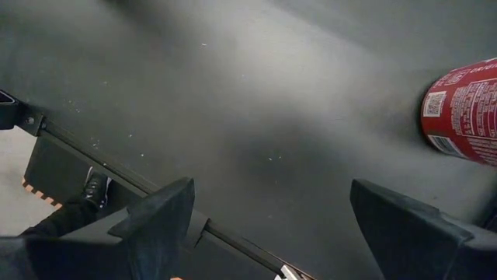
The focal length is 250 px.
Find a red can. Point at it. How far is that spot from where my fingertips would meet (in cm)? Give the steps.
Where the fingertips would meet: at (274, 184), depth ≈ 10.9 cm
Red can: at (460, 102), depth ≈ 14.2 cm
Ahead = object depth − fingertip depth = 14.2 − 10.9 = 3.3 cm
Right of the fingertips ≈ 11.0 cm
Down from the fingertips ≈ -4.1 cm
Distance = √(ahead² + right² + down²) = √(3.3² + 11.0² + (-4.1)²) = 12.2 cm
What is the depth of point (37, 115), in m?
0.241
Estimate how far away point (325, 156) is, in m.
0.203
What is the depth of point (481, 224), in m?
0.190
